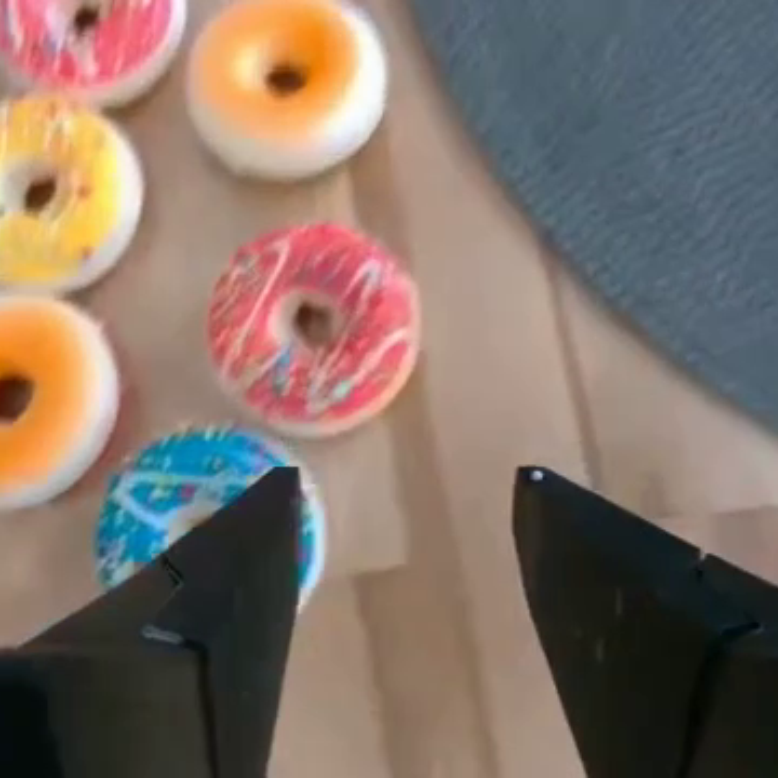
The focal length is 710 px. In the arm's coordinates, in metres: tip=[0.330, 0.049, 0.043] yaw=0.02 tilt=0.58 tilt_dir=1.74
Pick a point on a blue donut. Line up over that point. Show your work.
Blue donut: at (169, 502)
Going straight down, the gripper lands at: (422, 515)
Error right in the image: about -0.053 m
Error up in the image: about 0.003 m
Image right, in the arm's axes = (cos(yaw), sin(yaw)) = (cos(0.02), sin(0.02)) = (1.000, 0.020)
Image up, in the arm's axes = (-sin(yaw), cos(yaw)) = (-0.020, 1.000)
Move = error right * image right + error up * image up = -0.053 * (1.000, 0.020) + 0.003 * (-0.020, 1.000) = (-0.053, 0.002) m
New position = tip + move = (0.330, 0.049) + (-0.053, 0.002) = (0.277, 0.051) m
Length of the move = sqrt((-0.053)^2 + 0.002^2) = 0.053 m
Lined up before the move (within 0.02 m)? 0.053 >= 0.02, so no
